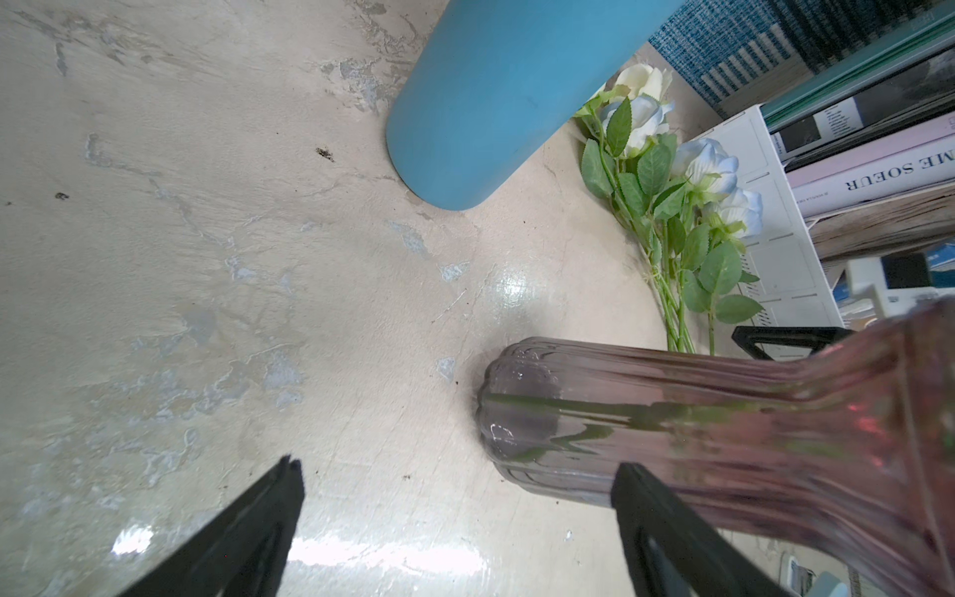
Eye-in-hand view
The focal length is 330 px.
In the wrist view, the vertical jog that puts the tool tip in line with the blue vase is 10.7 cm up.
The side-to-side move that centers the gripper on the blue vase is 2.4 cm to the right.
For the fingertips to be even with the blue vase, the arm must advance 11.8 cm.
